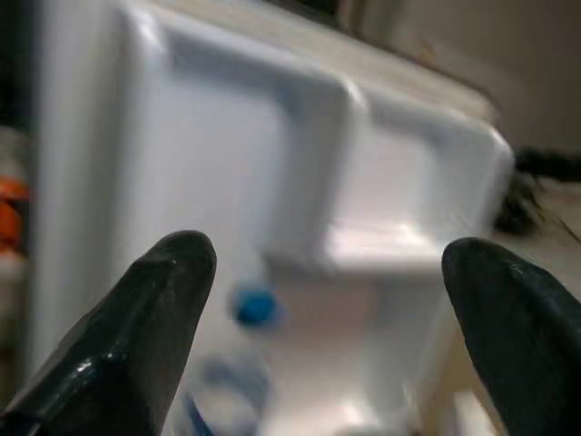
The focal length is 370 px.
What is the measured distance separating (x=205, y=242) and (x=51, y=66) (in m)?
0.177

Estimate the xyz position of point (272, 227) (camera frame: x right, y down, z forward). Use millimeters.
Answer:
(-16, 8, 283)

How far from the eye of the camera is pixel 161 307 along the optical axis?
6.7 cm

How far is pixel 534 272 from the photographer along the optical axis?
74 mm

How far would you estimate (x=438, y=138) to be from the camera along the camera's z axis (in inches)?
13.35

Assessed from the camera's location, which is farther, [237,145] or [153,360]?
[237,145]

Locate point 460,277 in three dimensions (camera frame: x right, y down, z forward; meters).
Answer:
(0.041, 0.015, 0.091)

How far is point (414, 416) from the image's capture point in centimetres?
43.4

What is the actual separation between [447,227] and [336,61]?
0.211m

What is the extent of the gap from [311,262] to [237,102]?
141 millimetres

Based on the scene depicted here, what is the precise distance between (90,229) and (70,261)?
28mm

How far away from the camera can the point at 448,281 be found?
9.7 centimetres

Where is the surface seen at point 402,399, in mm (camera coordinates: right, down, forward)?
(130, 216, 439)

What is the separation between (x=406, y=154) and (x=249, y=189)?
5.90 inches

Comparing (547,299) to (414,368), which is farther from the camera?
(414,368)

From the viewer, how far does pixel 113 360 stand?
2.20 inches

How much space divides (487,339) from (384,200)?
10.17 inches

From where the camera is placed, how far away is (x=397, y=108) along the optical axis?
0.301 metres

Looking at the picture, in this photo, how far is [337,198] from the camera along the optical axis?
0.297 metres

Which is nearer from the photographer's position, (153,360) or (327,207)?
(153,360)

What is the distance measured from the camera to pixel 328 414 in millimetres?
392

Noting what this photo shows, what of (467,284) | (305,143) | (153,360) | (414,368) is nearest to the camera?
(153,360)

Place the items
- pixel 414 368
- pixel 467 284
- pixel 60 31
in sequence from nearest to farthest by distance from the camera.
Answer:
pixel 467 284, pixel 60 31, pixel 414 368
